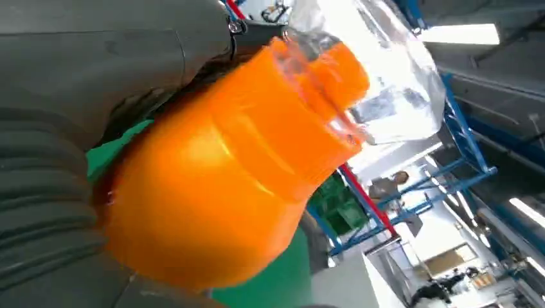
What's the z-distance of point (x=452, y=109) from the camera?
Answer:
2594 mm
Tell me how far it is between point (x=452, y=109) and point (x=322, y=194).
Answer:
1508 mm
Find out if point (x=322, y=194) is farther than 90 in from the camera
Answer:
yes
